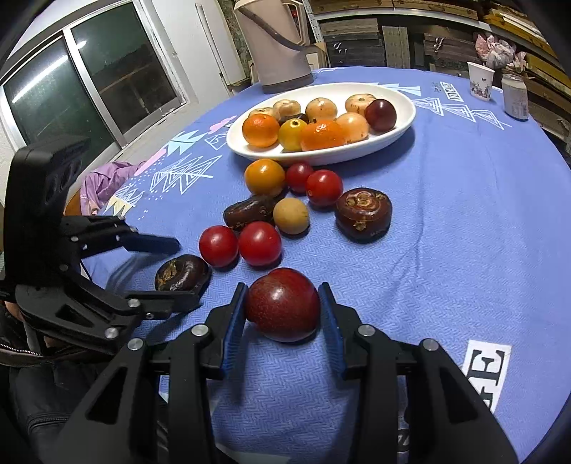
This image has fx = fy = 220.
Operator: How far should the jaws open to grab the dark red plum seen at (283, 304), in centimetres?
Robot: roughly 4.0cm
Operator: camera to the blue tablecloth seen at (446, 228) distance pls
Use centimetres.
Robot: roughly 13.0cm
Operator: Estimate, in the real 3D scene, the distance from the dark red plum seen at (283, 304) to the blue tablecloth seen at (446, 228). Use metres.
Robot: roughly 0.132m
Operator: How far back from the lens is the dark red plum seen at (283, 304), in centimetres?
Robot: roughly 9.7cm
